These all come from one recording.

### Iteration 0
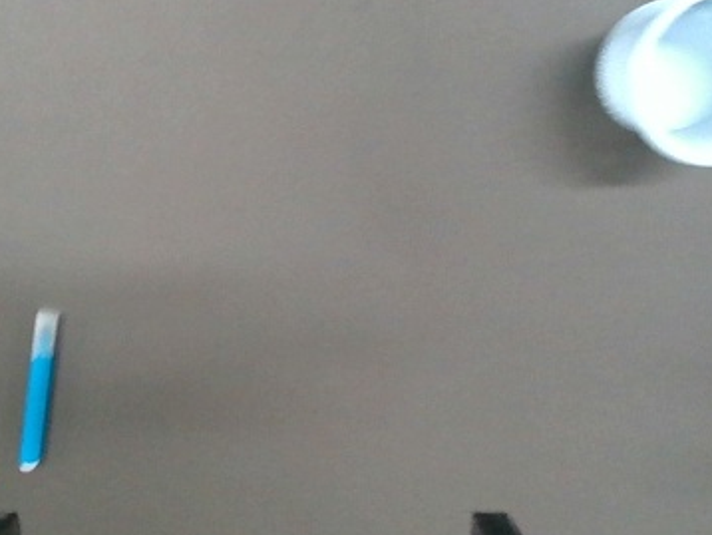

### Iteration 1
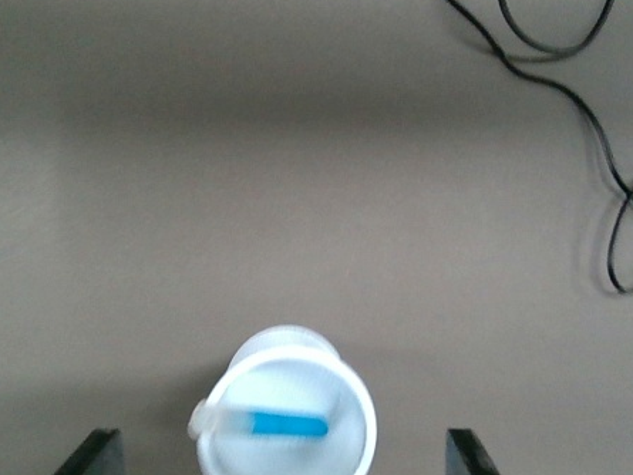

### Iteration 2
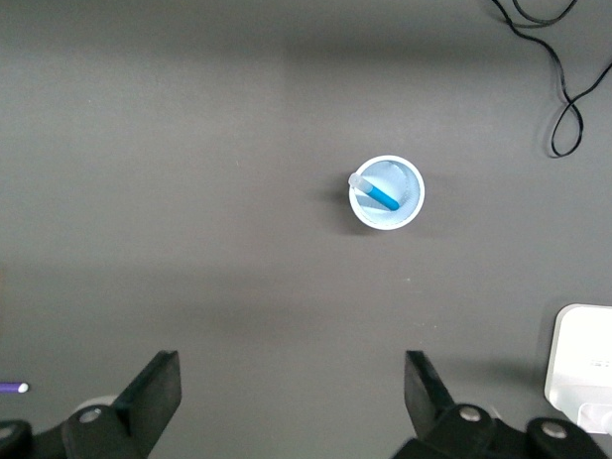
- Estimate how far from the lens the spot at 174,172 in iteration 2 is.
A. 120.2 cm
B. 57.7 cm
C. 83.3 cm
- B
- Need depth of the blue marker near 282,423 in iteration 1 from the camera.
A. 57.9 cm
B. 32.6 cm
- B
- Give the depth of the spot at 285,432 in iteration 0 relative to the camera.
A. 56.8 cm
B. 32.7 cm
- A
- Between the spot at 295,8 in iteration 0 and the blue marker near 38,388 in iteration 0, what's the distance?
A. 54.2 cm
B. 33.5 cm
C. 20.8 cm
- B
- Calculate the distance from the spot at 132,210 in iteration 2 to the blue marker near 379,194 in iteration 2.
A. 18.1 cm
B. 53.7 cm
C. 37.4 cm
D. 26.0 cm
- C
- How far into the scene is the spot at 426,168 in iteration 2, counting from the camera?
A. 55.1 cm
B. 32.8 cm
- A
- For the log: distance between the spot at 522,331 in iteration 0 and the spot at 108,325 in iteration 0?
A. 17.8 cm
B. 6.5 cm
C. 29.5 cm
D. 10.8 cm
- C
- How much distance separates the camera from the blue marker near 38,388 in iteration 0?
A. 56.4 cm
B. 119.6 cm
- A
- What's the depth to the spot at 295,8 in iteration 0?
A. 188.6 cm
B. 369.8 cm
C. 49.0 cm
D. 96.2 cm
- C
